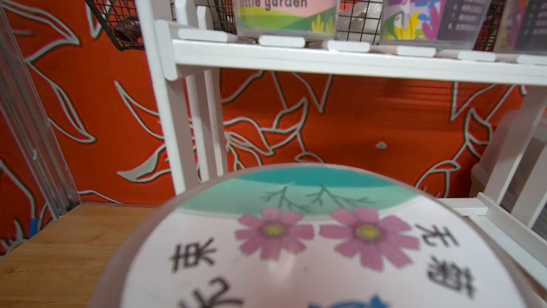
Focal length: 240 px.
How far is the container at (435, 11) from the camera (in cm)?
12.8
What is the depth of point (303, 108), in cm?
42.3
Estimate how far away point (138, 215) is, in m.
0.449
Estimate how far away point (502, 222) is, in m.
0.247
